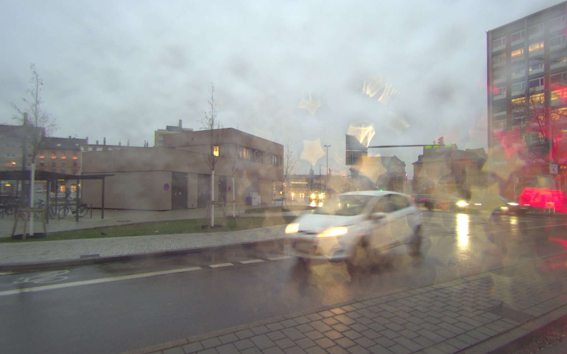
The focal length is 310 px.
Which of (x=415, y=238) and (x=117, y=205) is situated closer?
(x=415, y=238)

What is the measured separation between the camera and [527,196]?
2510 centimetres

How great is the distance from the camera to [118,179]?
2451 centimetres

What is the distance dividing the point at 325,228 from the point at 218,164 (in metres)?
24.1

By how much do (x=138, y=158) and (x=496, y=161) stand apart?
77.3 meters

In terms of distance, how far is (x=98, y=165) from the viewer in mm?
25503

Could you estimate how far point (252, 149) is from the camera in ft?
117

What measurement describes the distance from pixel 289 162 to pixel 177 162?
29.6 feet

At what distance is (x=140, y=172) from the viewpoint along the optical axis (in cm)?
2283

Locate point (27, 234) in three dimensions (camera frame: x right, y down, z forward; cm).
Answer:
(-862, 187, 1042)

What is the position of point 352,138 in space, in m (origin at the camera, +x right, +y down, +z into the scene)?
(5.79, -3.10, 26.35)

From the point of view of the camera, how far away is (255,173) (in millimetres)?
35906

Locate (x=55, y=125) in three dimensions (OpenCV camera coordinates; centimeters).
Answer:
(-811, -176, 1106)

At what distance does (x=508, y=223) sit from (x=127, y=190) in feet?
99.9

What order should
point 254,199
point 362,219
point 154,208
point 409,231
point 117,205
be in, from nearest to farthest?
point 362,219, point 409,231, point 154,208, point 117,205, point 254,199

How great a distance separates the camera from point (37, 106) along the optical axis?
11.0 m

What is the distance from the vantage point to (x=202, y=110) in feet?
43.7

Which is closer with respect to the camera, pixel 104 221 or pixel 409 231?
pixel 409 231

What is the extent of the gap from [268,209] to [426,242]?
57.6 feet

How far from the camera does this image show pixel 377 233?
6456 mm

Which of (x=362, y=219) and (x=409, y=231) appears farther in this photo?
(x=409, y=231)

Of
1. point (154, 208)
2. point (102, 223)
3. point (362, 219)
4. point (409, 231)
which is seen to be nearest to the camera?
point (362, 219)

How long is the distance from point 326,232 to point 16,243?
869 centimetres
